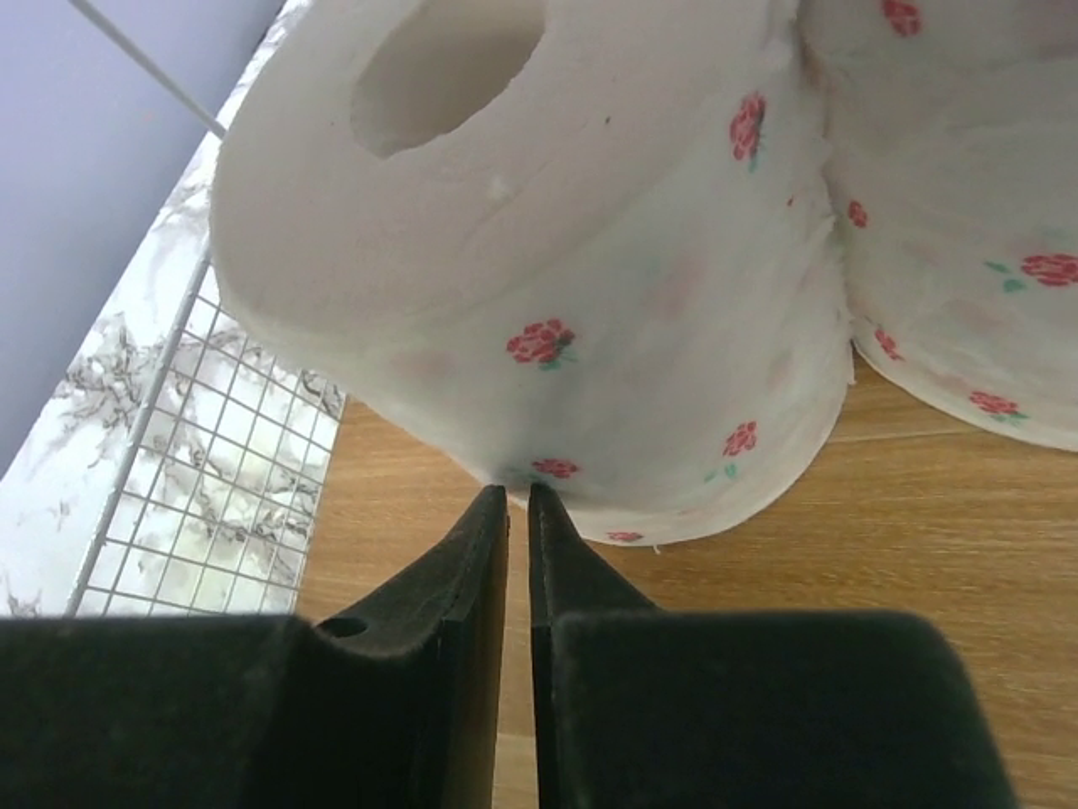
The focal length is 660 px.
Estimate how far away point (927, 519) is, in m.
0.150
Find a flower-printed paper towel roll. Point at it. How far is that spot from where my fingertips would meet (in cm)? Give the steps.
Where the fingertips would meet: at (516, 495), depth ≈ 14.9 cm
Flower-printed paper towel roll: at (570, 273), depth ≈ 8.5 cm
Ahead = object depth − fingertip depth = 8.5 − 14.9 = -6.4 cm
Right of the fingertips ≈ 1.0 cm
Down from the fingertips ≈ -3.7 cm
Total distance = √(ahead² + right² + down²) = √((-6.4)² + 1.0² + (-3.7)²) = 7.5 cm
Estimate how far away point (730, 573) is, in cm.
16.5
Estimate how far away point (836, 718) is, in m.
0.030
